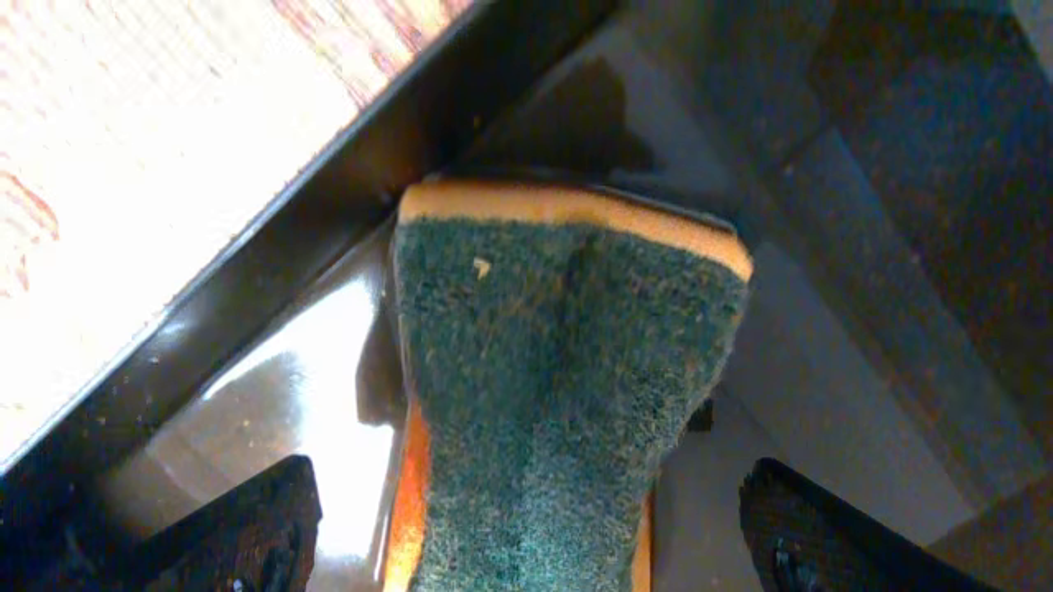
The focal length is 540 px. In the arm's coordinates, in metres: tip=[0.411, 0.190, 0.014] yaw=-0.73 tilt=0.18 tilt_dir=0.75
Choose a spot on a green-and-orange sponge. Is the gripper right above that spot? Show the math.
Green-and-orange sponge: pixel (560, 395)
Spot straight below the gripper: (525, 486)
Gap right in the picture ≈ 0.006 m
Gap up in the picture ≈ 0.022 m
Picture right, in the arm's axes = (cos(yaw), sin(yaw)) = (cos(-0.73), sin(-0.73)) = (0.745, -0.667)
Picture up, in the arm's axes = (-sin(yaw), cos(yaw)) = (0.667, 0.745)
Move = gap right * picture right + gap up * picture up = 0.006 * (0.745, -0.667) + 0.022 * (0.667, 0.745) = (0.019, 0.012) m
Goal = tip + move = (0.411, 0.190) + (0.019, 0.012) = (0.430, 0.202) m
Length of the move = sqrt(0.019^2 + 0.012^2) = 0.022 m
Lined up (within 0.02 m)? 0.022 >= 0.02, so no
